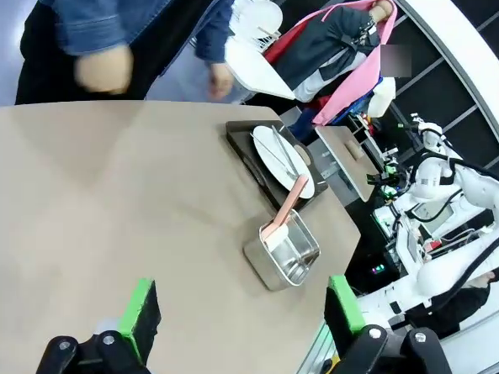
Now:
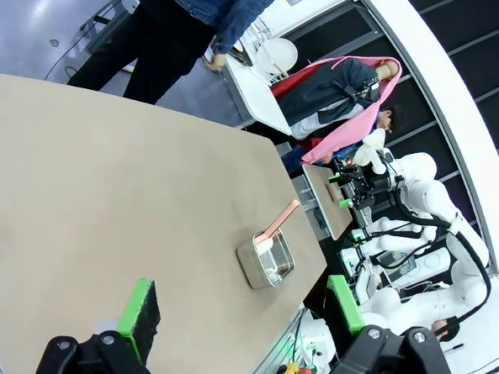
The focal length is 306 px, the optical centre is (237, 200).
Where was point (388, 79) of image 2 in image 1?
[384, 20]
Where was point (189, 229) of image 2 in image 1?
[175, 240]
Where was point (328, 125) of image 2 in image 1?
[333, 81]
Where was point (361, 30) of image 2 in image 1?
out of view
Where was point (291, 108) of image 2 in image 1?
[290, 71]
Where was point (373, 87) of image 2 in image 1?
[370, 32]
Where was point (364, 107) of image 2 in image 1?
[367, 55]
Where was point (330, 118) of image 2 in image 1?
[333, 72]
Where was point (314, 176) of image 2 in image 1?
[330, 138]
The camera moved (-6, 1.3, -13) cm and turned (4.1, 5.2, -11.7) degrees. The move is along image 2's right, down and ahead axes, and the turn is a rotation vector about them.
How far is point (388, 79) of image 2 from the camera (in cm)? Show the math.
Match in image 1: (384, 20)
Lens distortion: too large to triangulate
Estimated depth ~ 189.2 cm
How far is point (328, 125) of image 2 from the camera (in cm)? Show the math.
Match in image 1: (333, 81)
Lens distortion: too large to triangulate
Estimated depth ~ 211.0 cm
